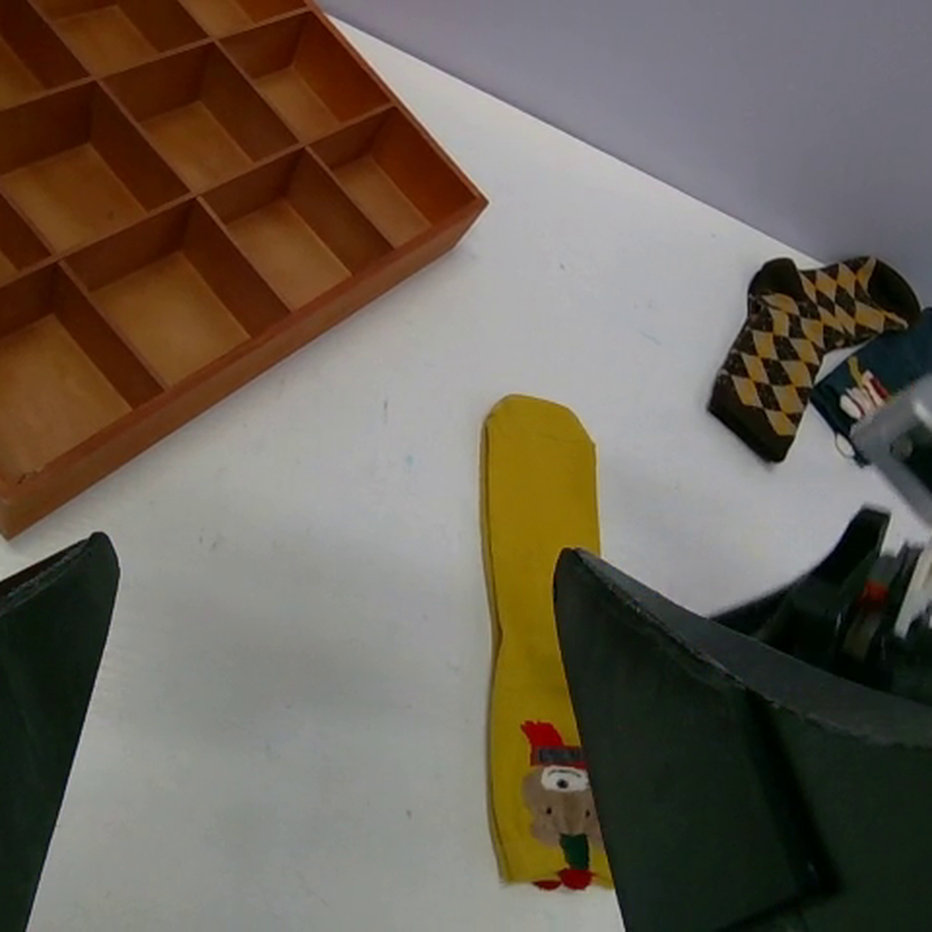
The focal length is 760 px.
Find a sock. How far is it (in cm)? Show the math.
Pixel: (542, 513)
Edge pixels: (535, 398), (552, 889)
Span in the image = sqrt((552 - 535)^2 + (889 - 398)^2) = 491 px
Physical span: about 28.5 cm
Distance from the camera = focal length * physical span / span in the image = 760 * 28.5 / 491 = 44.1 cm
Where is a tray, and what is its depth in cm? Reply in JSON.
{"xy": [119, 202], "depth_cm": 43.3}
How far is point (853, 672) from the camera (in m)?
0.241
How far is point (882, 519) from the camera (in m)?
0.296
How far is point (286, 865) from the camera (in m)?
0.344
